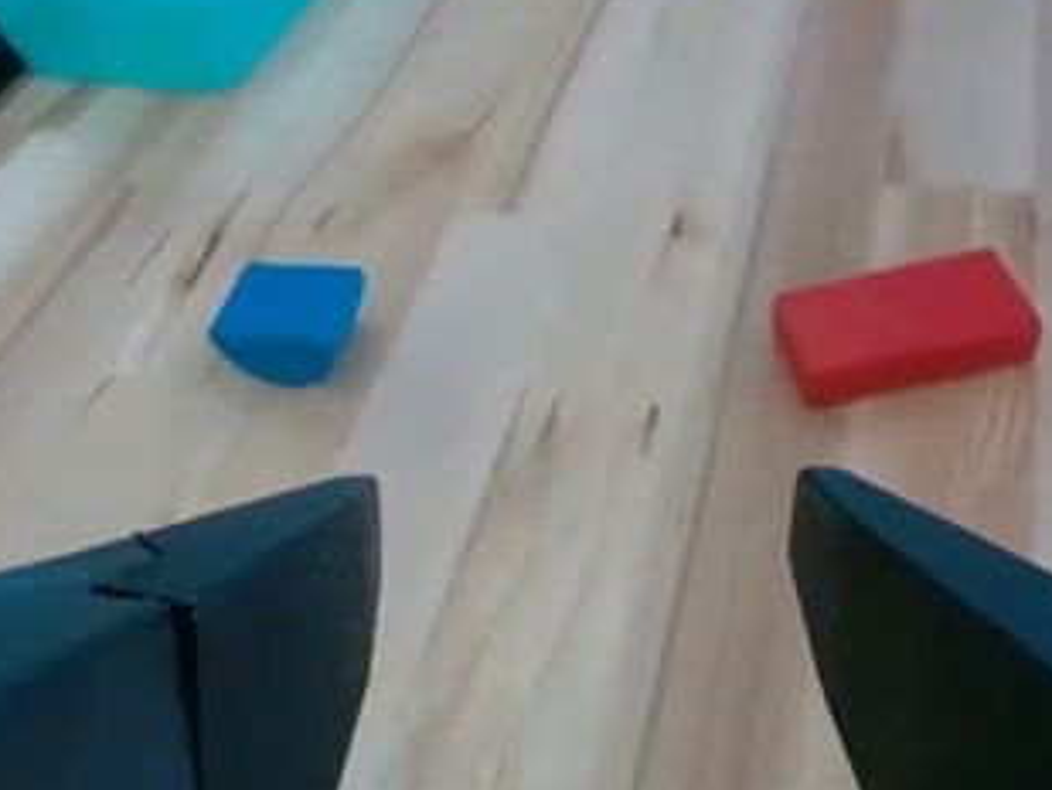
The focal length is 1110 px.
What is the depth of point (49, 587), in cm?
6.7
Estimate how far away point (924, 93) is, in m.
0.368
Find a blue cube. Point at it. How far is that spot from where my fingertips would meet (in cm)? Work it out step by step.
Where the fingertips would meet: at (582, 525), depth ≈ 11.0 cm
Blue cube: at (284, 325), depth ≈ 31.4 cm
Ahead = object depth − fingertip depth = 31.4 − 11.0 = 20.4 cm
Right of the fingertips ≈ -6.6 cm
Down from the fingertips ≈ -2.1 cm
Distance = √(ahead² + right² + down²) = √(20.4² + (-6.6)² + (-2.1)²) = 21.5 cm
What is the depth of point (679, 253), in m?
0.335
